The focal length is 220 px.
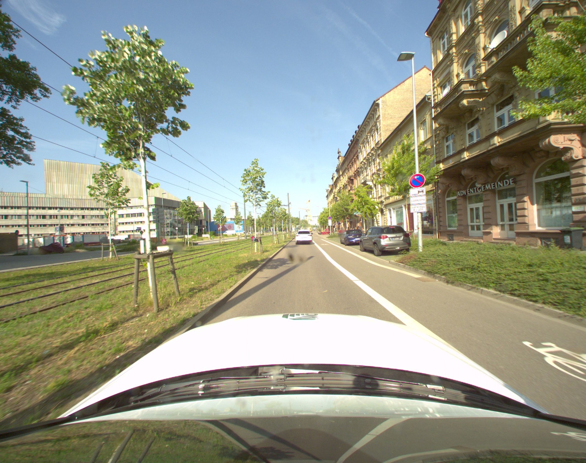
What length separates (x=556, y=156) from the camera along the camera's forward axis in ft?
32.1

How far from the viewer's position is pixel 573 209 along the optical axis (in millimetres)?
9081

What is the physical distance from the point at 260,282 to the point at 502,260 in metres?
6.37

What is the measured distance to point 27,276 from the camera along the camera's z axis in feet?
31.3

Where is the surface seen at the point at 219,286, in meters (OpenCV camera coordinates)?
(-2.03, 1.46, 5.75)

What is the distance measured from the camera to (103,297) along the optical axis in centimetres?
564

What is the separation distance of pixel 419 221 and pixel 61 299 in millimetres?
24994

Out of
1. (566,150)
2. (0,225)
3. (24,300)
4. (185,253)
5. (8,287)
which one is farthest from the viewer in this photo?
(0,225)

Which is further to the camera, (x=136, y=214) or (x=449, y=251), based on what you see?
(x=136, y=214)

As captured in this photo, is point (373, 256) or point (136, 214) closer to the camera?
point (373, 256)

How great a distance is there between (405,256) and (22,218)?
354 feet

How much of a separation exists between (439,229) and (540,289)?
52.3 feet

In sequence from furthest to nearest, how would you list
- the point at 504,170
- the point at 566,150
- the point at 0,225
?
the point at 0,225
the point at 504,170
the point at 566,150

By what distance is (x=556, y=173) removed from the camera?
9944mm

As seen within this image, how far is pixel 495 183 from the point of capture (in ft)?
41.3

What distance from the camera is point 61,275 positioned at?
9.66m

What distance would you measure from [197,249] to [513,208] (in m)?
24.3

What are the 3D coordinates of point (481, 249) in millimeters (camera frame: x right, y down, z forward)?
(5807, 611, 6915)

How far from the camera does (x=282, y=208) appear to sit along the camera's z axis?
113 feet

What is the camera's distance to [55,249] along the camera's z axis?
89.4 feet

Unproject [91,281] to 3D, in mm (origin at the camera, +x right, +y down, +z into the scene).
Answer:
(-7643, 1863, 8141)

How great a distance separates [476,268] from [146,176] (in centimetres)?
808

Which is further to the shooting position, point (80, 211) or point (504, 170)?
point (80, 211)
